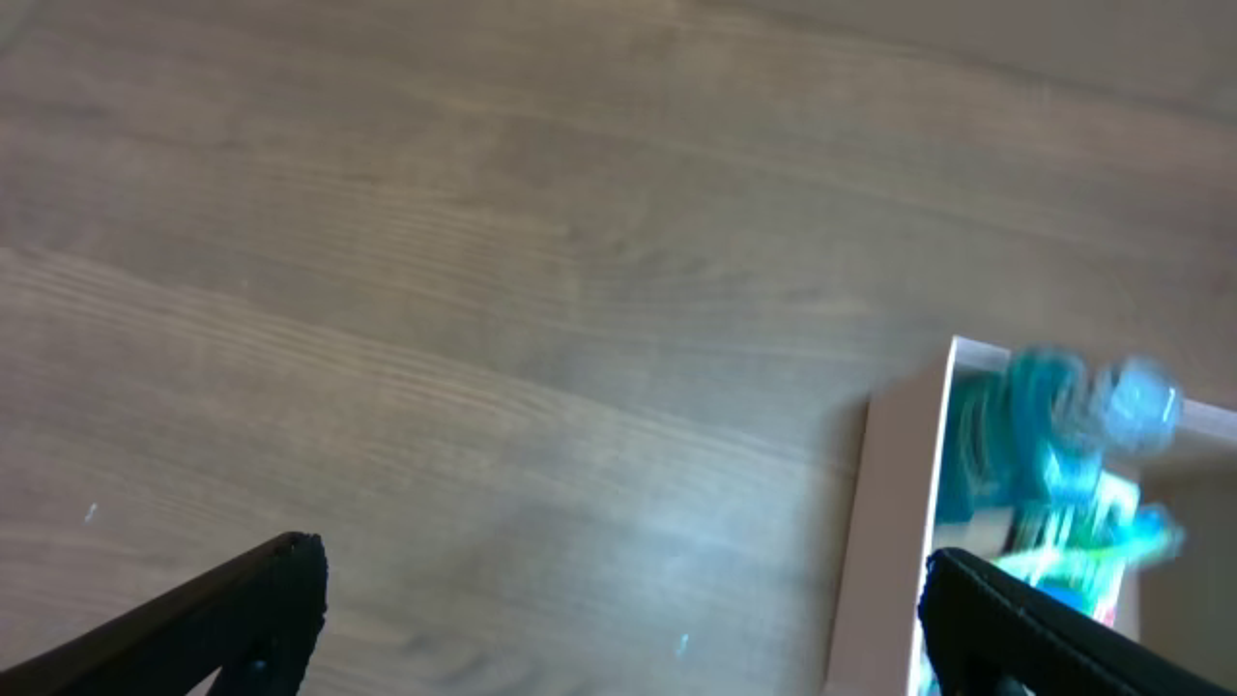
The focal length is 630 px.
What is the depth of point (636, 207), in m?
0.46
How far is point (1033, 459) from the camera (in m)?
0.28
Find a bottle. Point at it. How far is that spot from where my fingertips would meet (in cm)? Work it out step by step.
Where the fingertips would meet: at (614, 572), depth ≈ 9.5 cm
Bottle: at (1036, 418), depth ≈ 27.9 cm
Ahead = object depth - fingertip depth = 27.9 - 9.5 = 18.4 cm
Right of the fingertips ≈ 18.8 cm
Down from the fingertips ≈ -0.3 cm
Distance = √(ahead² + right² + down²) = √(18.4² + 18.8² + (-0.3)²) = 26.3 cm
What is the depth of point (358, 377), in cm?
40.5
